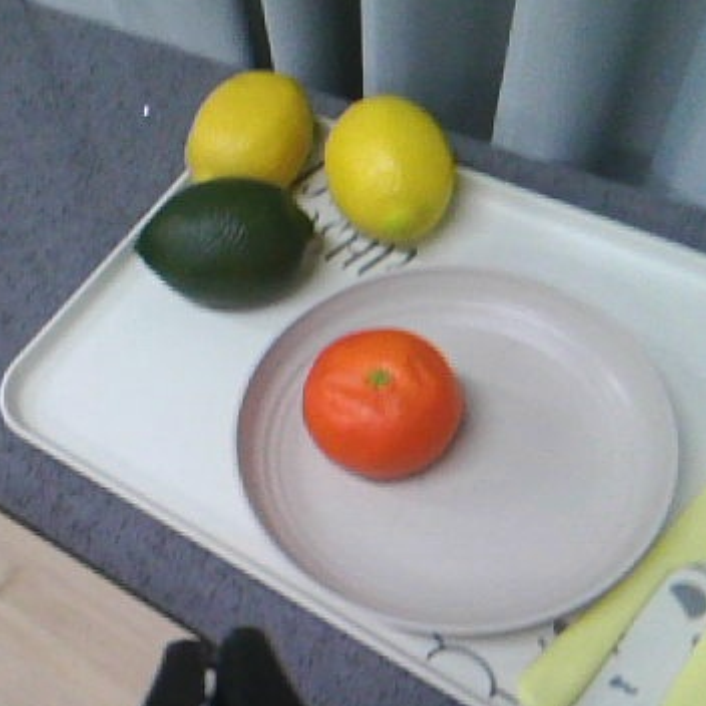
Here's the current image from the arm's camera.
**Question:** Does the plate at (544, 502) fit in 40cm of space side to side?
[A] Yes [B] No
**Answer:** A

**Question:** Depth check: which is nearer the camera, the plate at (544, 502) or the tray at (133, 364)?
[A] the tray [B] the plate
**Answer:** B

